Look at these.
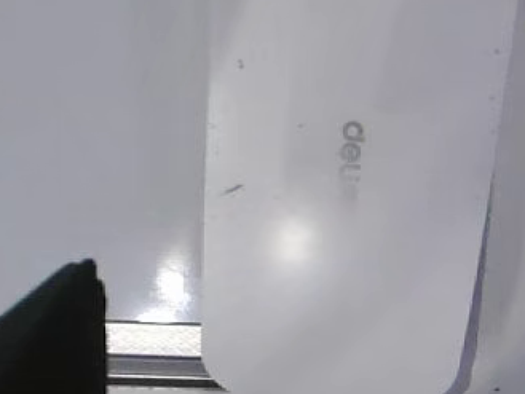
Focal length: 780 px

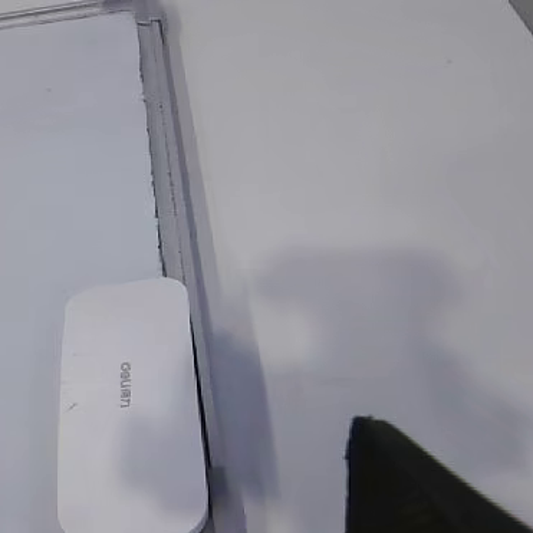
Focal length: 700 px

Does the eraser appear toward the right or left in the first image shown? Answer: Right.
